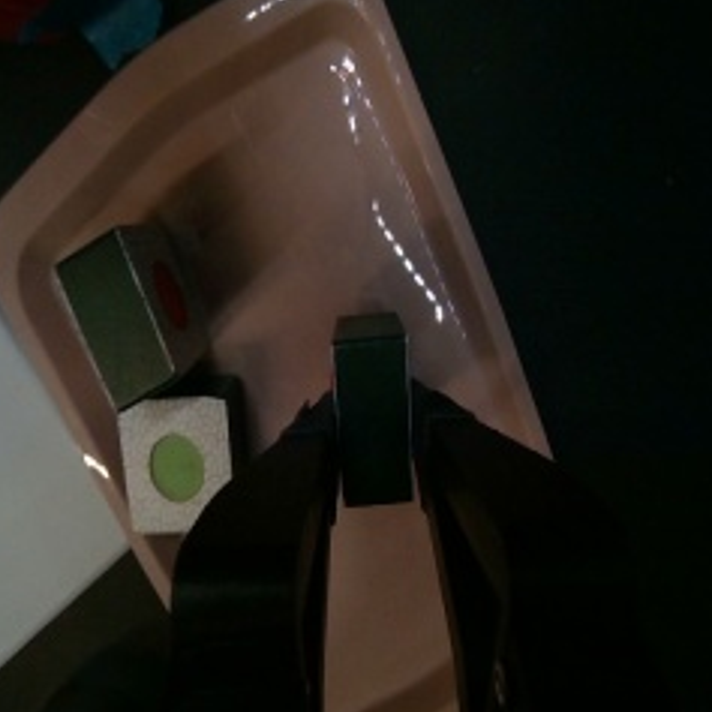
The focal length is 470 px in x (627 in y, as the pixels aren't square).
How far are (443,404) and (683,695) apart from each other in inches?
7.44

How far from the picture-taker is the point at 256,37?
0.148 m

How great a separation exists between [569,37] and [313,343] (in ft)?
0.397

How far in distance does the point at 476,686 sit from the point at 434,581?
98 mm

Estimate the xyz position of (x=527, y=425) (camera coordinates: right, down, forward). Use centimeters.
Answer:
(6.5, 2.0, 17.8)

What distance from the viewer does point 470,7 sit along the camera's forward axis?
16.0cm

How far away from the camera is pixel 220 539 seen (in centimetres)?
7.6

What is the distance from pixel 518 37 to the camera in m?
0.162

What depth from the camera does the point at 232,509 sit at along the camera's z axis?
0.084 metres

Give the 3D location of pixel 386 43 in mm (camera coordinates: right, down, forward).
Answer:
(10, -76, 153)

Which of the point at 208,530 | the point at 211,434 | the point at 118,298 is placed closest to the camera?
the point at 208,530

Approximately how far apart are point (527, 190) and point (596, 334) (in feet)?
0.168

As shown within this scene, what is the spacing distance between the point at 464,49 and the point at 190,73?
0.092 meters

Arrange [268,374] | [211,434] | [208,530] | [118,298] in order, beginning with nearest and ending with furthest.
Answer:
[208,530]
[118,298]
[211,434]
[268,374]

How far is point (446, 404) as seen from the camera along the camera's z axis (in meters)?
0.124

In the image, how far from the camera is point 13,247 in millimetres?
154

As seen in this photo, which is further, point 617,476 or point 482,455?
point 617,476

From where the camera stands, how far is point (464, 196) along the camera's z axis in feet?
0.557

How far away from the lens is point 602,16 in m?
0.163

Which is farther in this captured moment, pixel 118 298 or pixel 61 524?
pixel 61 524

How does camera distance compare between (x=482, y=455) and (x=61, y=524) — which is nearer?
(x=482, y=455)

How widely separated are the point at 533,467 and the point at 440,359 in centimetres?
9.1

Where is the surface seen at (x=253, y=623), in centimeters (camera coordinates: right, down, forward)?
(-1.5, 3.0, 7.0)
